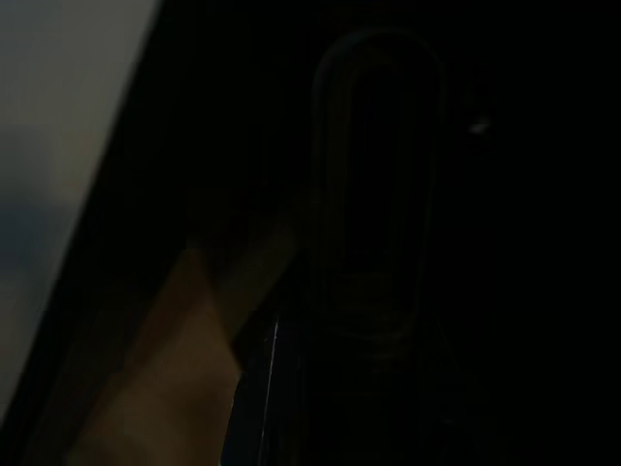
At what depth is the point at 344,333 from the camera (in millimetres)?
78

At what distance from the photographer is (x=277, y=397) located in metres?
0.07

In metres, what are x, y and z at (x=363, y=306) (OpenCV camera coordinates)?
(0.010, 0.015, 0.078)

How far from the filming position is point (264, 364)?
0.07m

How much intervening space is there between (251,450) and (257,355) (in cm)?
1.6

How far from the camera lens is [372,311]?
0.254 ft

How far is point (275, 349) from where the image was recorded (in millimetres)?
71

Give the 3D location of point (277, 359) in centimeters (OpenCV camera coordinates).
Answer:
(-0.6, 2.4, 7.0)

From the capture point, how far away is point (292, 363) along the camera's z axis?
70 mm

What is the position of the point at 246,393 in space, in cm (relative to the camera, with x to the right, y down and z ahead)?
(-1.1, 2.8, 6.6)

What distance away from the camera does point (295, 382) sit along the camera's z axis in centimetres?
6.8

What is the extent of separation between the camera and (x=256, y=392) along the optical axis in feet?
0.22

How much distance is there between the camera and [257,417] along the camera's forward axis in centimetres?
6.3
